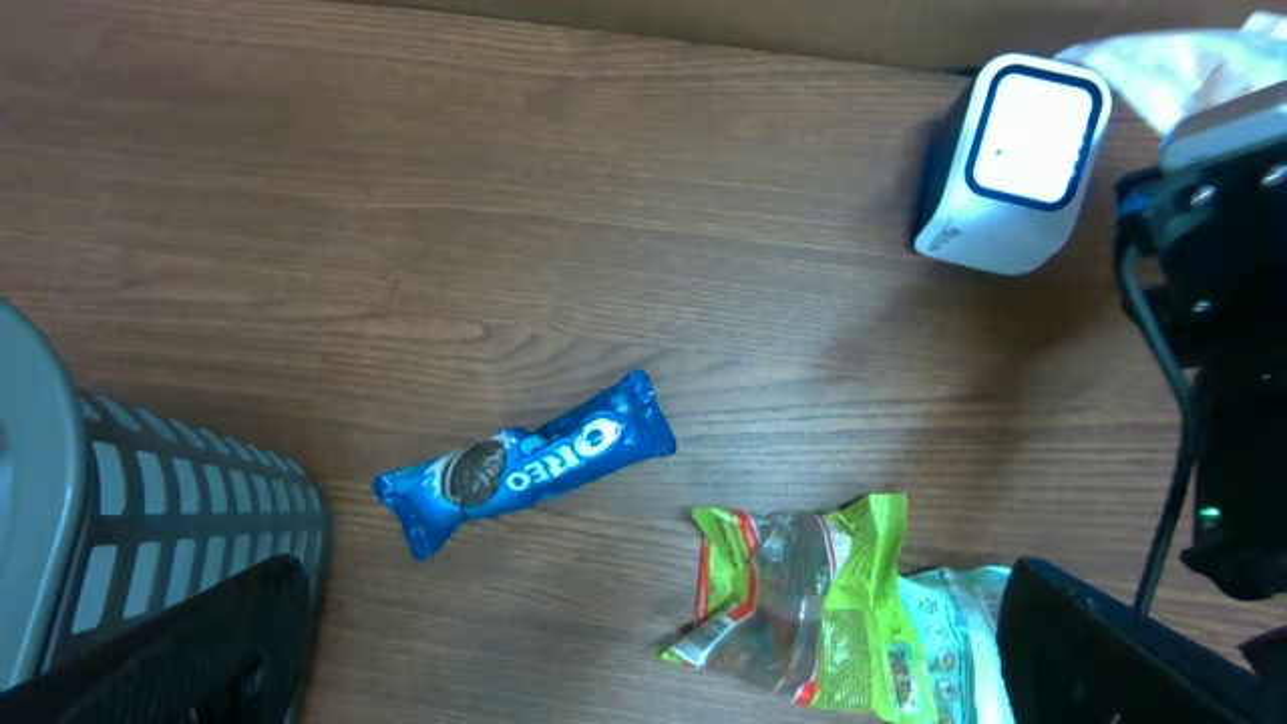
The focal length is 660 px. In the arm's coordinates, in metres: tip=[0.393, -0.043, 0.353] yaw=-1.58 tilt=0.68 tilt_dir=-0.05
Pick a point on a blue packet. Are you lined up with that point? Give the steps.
Blue packet: at (525, 465)
Going straight down, the gripper lands at: (623, 528)
Gap right in the image ~ -0.064 m
Gap up in the image ~ 0.040 m
Image right, in the arm's axes = (cos(yaw), sin(yaw)) = (cos(-1.58), sin(-1.58)) = (-0.009, -1.000)
Image up, in the arm's axes = (-sin(yaw), cos(yaw)) = (1.000, -0.009)
Move = gap right * image right + gap up * image up = -0.064 * (-0.009, -1.000) + 0.040 * (1.000, -0.009) = (0.041, 0.064) m
Goal = tip + move = (0.393, -0.043) + (0.041, 0.064) = (0.434, 0.021) m
Distance to move = sqrt(0.041**2 + 0.064**2) = 0.076 m
Lined up (within 0.02 m)? 0.076 >= 0.02, so no
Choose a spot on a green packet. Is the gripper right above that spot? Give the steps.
Green packet: at (855, 640)
Going straight down, the gripper lands at: (623, 528)
Gap right in the image ~ 0.145 m
Gap up in the image ~ -0.067 m
Image right, in the arm's axes = (cos(yaw), sin(yaw)) = (cos(-1.58), sin(-1.58)) = (-0.009, -1.000)
Image up, in the arm's axes = (-sin(yaw), cos(yaw)) = (1.000, -0.009)
Move = gap right * image right + gap up * image up = 0.145 * (-0.009, -1.000) + (-0.067) * (1.000, -0.009) = (-0.068, -0.144) m
Goal = tip + move = (0.393, -0.043) + (-0.068, -0.144) = (0.325, -0.187) m
Distance to move = sqrt((-0.068)**2 + (-0.144)**2) = 0.159 m
Lined up (within 0.02 m)? 0.159 >= 0.02, so no
